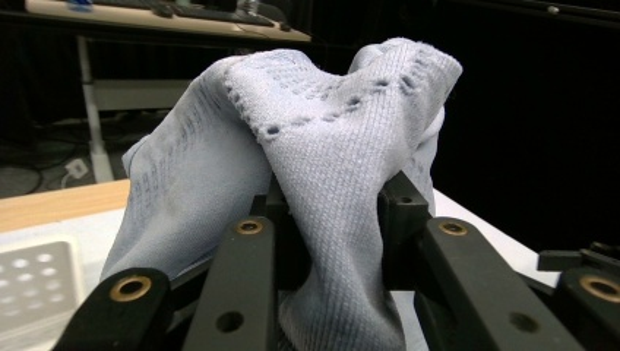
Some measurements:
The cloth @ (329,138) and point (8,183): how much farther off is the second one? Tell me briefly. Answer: Around 125.6cm deeper.
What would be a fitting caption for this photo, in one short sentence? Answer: A black robotic gripper holds a pale blue-grey knitted fabric item.
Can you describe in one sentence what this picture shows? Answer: A close-up view of black gripper fingers holding a light blue-grey knitted fabric with rows of small holes, with a white perforated object at the lower left and a desk in the dark background.
